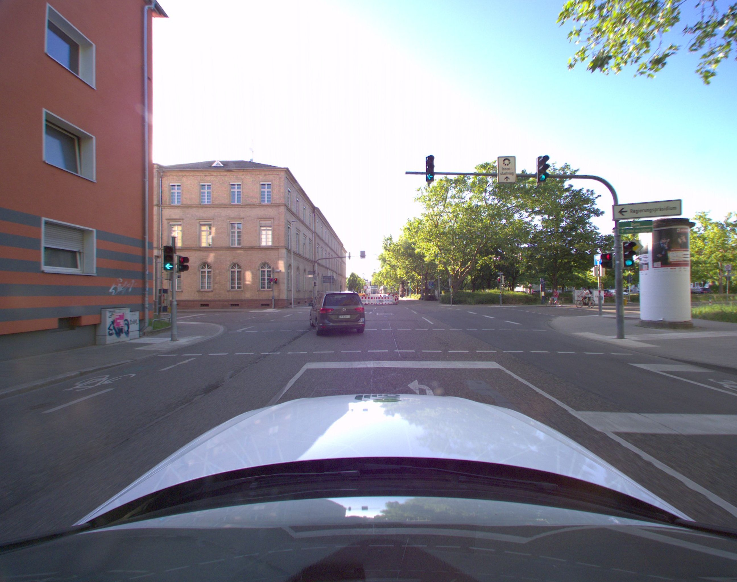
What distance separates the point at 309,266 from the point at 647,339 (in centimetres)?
3364

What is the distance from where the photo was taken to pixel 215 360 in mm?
6578

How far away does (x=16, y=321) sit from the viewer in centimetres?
641

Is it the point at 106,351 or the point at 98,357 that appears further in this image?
the point at 106,351

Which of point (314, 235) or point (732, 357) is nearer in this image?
point (732, 357)

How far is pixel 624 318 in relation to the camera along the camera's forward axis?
13.7 meters

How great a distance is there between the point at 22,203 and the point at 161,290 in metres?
6.21

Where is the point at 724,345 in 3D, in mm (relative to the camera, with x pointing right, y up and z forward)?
(9239, -1473, 7257)

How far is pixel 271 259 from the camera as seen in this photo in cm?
2698

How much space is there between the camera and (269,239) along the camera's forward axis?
3302 centimetres

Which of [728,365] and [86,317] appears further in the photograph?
[86,317]

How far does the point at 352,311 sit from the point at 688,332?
1143cm

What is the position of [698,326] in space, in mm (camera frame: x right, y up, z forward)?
(12188, -1372, 10342)

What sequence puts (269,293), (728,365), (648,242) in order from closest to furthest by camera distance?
(728,365) < (648,242) < (269,293)

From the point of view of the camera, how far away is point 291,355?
6.96m

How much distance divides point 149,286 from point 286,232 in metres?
18.1

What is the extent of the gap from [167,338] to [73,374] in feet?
14.9

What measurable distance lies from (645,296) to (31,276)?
19718 millimetres

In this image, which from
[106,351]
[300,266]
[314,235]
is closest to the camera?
[106,351]

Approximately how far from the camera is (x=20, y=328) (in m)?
6.49

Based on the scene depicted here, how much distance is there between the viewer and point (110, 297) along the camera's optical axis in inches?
343

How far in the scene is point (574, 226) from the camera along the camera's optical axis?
96.8ft

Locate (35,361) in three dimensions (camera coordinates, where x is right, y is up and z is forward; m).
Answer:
(-7.79, -1.65, 6.35)
